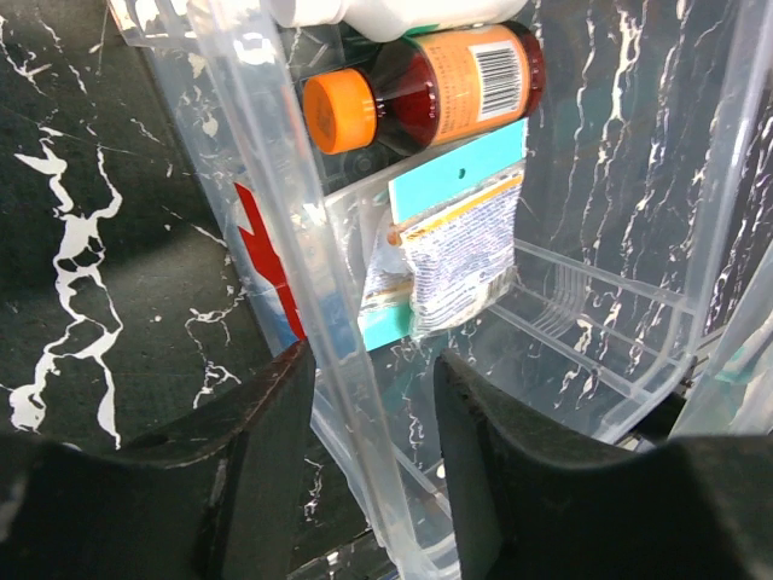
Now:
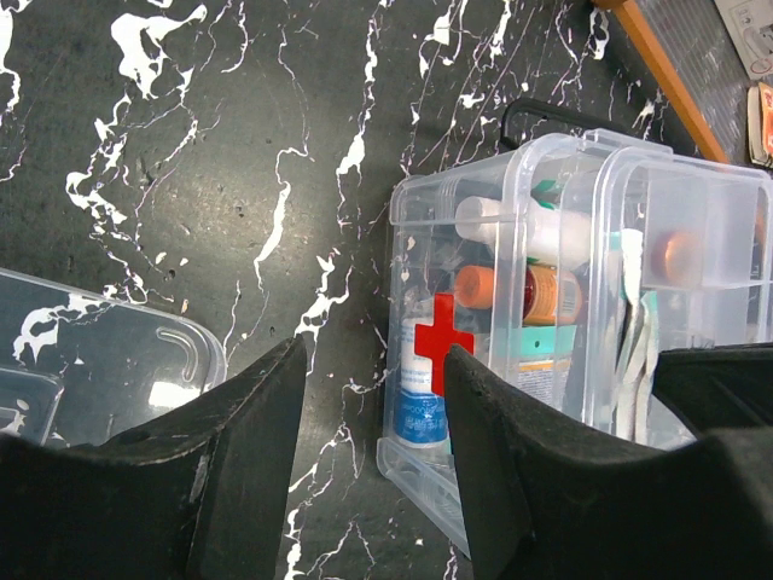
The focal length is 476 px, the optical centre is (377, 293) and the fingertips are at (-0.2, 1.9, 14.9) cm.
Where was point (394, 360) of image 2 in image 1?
[245, 269]
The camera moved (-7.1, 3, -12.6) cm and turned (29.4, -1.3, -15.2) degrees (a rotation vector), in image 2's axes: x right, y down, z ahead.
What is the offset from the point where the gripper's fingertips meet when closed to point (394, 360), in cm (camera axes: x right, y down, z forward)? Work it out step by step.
Match in image 1: (245, 269)
Lens distortion: small
Corrected for the turn = (245, 269) rotated by (-29.4, 1.3, 15.2) degrees = (222, 488)
Parallax in x = 222 - 394 = -172 px
Pixels from centre = 222 - 377 = -155 px
Depth = (focal length * move right - pixels from centre * move ahead) / parallax = (476 * (-7.1) - (-155) * (-12.6)) / (-172) = (-3379.6 - 1953) / (-172) = -5332.6 / (-172) = 31.0 cm
Right of the camera = (x - centre x) * depth / focal length = (394 - 377) * 31.0 / 476 = 1.1 cm
Down from the camera = (y - centre y) * depth / focal length = (360 - 293) * 31.0 / 476 = 4.4 cm
From the fingertips = (right, down, depth) - fingertips = (1.1, 4.4, 31.0) - (-0.2, 1.9, 14.9) = (1.3, 2.5, 16.1) cm
Is that point where the fingertips would close? no
